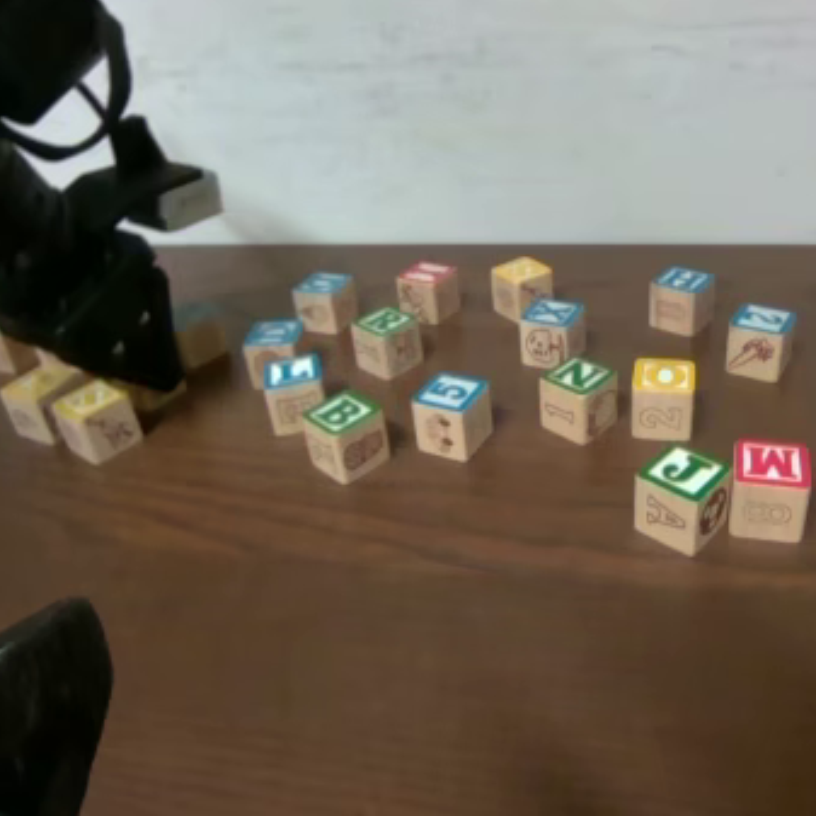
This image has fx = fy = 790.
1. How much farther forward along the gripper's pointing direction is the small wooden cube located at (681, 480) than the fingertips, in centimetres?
20.6
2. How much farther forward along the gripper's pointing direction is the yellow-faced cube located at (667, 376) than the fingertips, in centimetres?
28.5
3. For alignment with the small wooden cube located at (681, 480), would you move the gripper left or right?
right
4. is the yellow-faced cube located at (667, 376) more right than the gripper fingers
Yes
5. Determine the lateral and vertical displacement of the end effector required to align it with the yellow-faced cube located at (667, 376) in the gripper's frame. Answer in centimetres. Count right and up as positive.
8.7, -9.1
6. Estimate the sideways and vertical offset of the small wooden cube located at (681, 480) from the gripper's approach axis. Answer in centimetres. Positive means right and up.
7.8, -10.2
